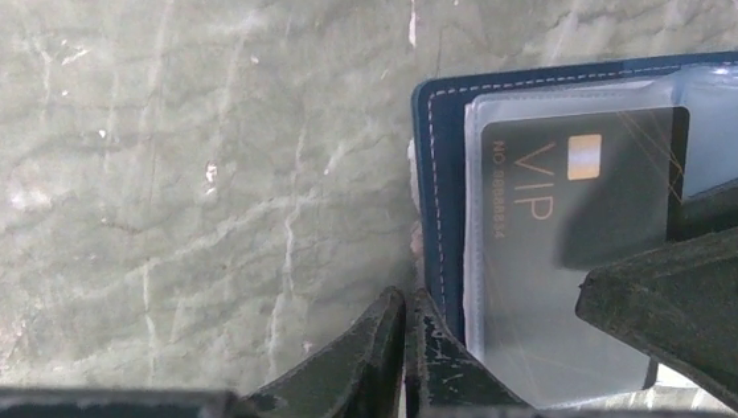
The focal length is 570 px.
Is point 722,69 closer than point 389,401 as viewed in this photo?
No

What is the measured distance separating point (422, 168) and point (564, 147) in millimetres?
35

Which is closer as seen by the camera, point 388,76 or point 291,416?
point 291,416

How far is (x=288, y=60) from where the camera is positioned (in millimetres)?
131

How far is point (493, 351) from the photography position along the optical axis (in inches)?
5.92

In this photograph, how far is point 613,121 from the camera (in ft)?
0.453

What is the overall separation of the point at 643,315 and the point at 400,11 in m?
0.087

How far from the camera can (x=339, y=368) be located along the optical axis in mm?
91

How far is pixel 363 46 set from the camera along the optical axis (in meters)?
0.133

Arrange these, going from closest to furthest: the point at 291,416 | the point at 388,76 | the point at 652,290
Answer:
1. the point at 291,416
2. the point at 652,290
3. the point at 388,76

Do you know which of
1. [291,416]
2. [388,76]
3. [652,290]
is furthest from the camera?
[388,76]

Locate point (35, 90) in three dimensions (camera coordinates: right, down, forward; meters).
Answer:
(-0.067, -0.024, 0.122)

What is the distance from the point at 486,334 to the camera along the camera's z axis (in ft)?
0.487

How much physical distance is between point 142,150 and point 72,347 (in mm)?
49

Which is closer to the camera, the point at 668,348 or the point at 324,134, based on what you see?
the point at 668,348

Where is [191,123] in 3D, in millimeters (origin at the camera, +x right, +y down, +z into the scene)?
(-38, -19, 130)

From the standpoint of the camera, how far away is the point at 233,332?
14.5 cm

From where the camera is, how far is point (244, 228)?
0.138 metres

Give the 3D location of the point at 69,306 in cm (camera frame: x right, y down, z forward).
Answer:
(-6.7, 2.2, 13.5)

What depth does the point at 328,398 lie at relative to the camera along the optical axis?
0.079 m

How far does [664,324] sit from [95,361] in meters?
0.129

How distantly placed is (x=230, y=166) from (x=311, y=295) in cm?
3.8

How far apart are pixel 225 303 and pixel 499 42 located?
0.304ft
